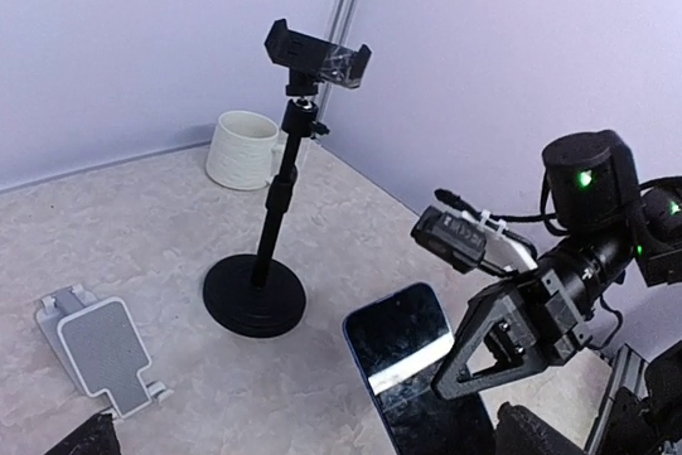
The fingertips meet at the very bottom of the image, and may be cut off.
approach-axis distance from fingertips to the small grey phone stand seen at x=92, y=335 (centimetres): 19
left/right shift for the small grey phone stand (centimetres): left 17
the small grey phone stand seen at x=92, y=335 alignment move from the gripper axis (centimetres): left 17; down 14
